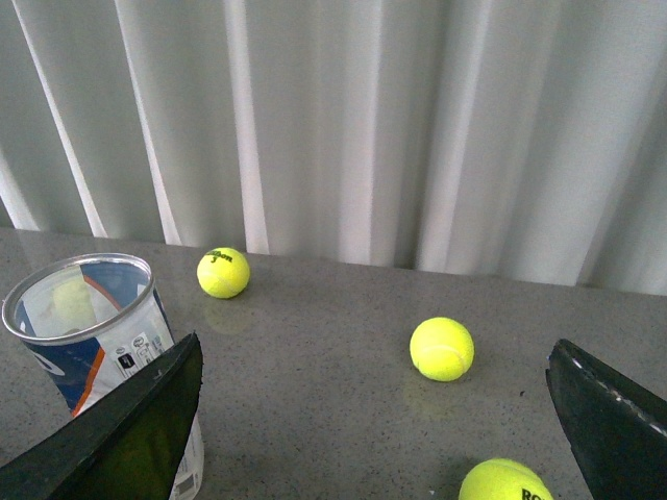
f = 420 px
Q1. What's the straight-line gap from fingertip to the can near (89, 317) (m)? Roughly is fine.
A1. 0.23 metres.

